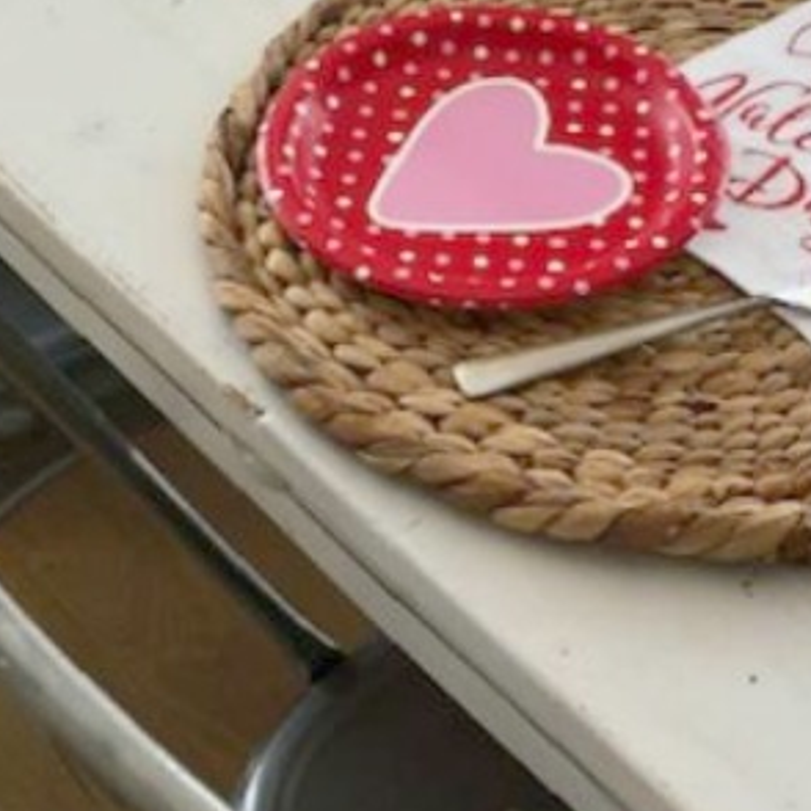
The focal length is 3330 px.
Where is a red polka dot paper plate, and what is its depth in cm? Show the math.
Location: (489, 155)
Edges: (257, 150), (721, 161)
Apparent size = sqrt((721 - 257)**2 + (161 - 150)**2) = 464 px
Physical size ~ 18.8 cm
Distance from the camera = focal length * physical size / apparent size = 3330 * 18.8 / 464 = 134.9 cm
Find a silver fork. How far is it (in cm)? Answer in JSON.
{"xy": [679, 321], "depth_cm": 129.0}
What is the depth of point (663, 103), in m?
1.370
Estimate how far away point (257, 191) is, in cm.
135.3
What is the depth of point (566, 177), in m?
1.339
